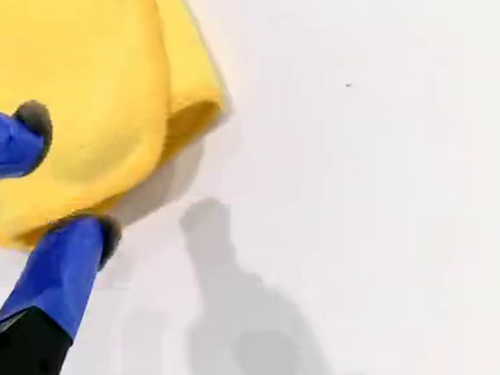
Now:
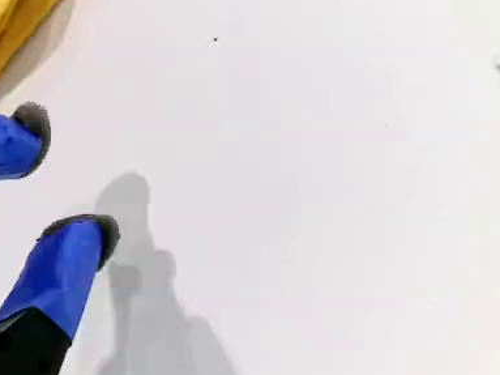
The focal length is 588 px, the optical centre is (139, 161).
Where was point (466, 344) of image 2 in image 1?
out of view
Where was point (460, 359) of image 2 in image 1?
out of view
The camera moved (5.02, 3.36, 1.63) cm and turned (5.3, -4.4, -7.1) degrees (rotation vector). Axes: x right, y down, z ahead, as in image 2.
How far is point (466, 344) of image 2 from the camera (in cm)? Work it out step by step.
Match in image 1: out of view, so can't triangulate
Depth by eye ≈ 11.2 cm
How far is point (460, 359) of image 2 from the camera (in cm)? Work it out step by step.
Match in image 1: out of view, so can't triangulate
Depth by eye ≈ 11.2 cm
